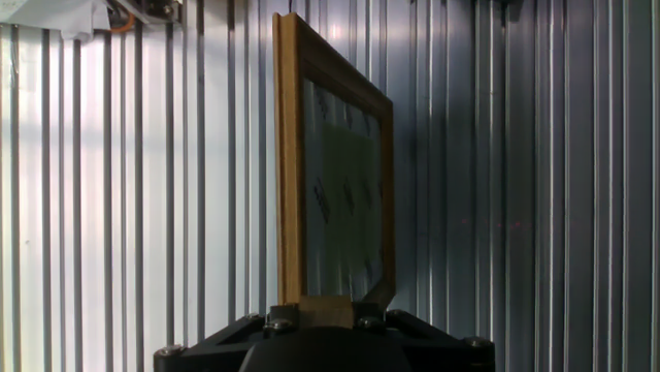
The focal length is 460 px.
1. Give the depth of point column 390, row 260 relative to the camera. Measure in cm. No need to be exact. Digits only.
61
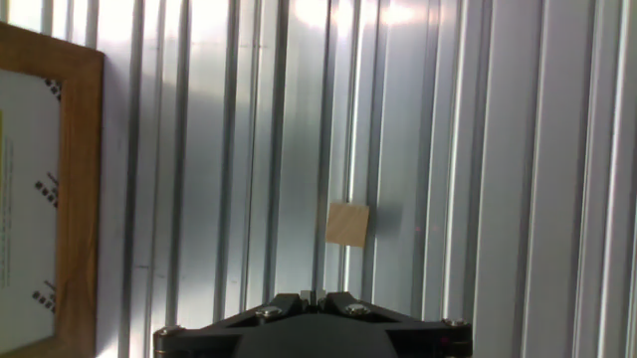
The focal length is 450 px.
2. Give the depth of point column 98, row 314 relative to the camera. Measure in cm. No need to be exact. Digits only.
38
